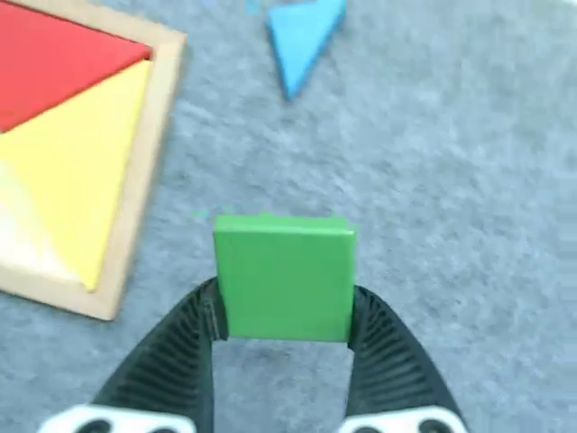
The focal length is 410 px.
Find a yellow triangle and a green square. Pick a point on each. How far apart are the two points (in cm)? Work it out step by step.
Yellow triangle: at (67, 155), depth ≈ 15.5 cm
Green square: at (285, 268), depth ≈ 10.7 cm
Gap across the image ≈ 9.2 cm
Depth gap = 15.5 − 10.7 = 4.8 cm
Total distance = √(gap across the image² + depth gap²) = √(9.2² + 4.8²) = 10.4 cm
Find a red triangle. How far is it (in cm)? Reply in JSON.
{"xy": [52, 58], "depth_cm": 15.0}
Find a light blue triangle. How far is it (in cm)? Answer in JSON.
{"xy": [301, 27], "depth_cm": 15.5}
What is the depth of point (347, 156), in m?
0.170
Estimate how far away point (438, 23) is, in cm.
16.7
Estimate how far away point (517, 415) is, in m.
0.186
